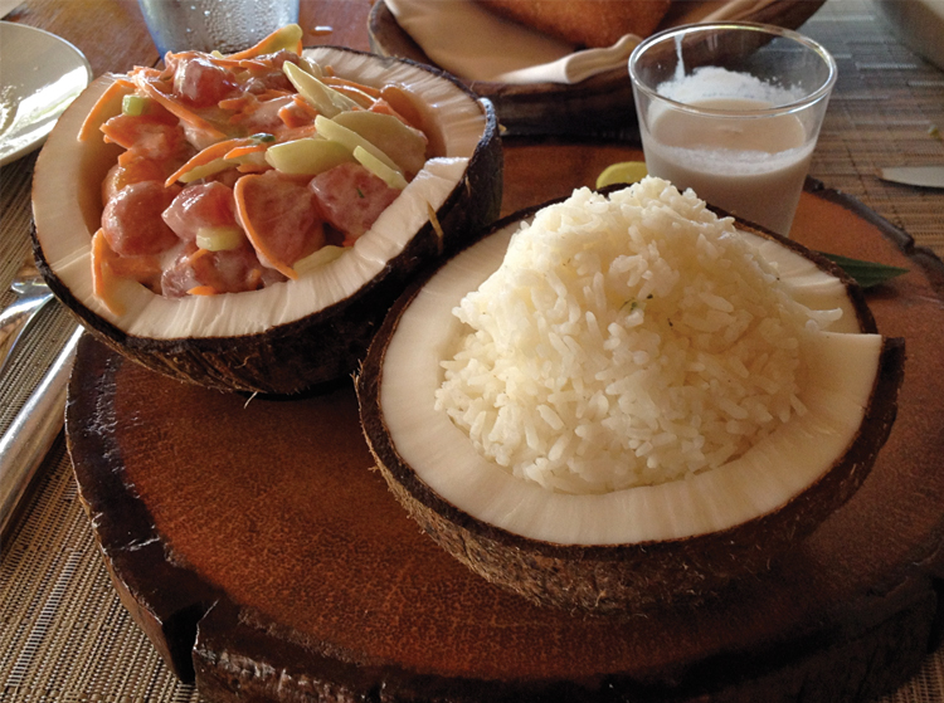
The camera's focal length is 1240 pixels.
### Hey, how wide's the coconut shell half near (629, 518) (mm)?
106 mm

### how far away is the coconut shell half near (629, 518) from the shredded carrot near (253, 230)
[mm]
124 mm

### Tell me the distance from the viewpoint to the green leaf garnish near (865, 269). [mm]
361 mm

